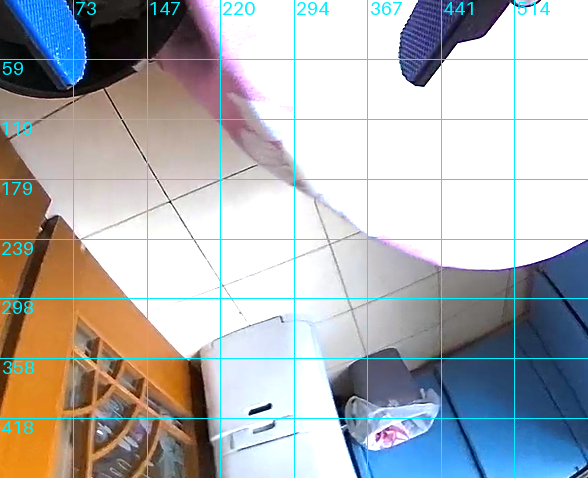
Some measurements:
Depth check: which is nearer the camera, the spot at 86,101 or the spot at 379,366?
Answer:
The spot at 86,101
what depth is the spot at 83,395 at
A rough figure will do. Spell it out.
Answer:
Sixty-nine centimetres
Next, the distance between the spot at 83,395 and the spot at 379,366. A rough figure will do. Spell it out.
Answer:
One hundred two centimetres
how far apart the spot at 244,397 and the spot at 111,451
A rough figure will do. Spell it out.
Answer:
Forty-two centimetres
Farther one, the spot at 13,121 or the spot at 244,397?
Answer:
The spot at 244,397
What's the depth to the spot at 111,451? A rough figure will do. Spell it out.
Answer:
Seventy centimetres
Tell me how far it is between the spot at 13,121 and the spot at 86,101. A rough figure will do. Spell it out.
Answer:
Seventeen centimetres
